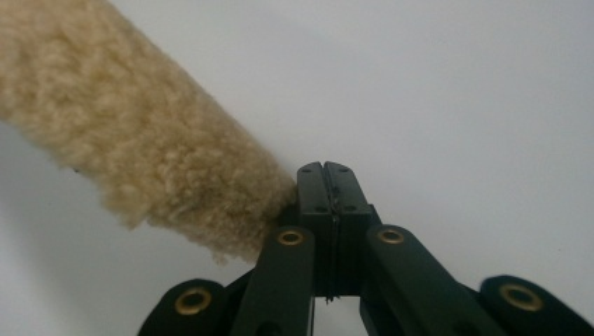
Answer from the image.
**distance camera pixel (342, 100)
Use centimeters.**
roughly 21.0 centimetres

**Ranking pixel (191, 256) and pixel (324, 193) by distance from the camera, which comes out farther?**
pixel (191, 256)

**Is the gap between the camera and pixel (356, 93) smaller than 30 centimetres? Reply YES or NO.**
YES

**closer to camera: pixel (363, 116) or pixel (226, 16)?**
pixel (363, 116)

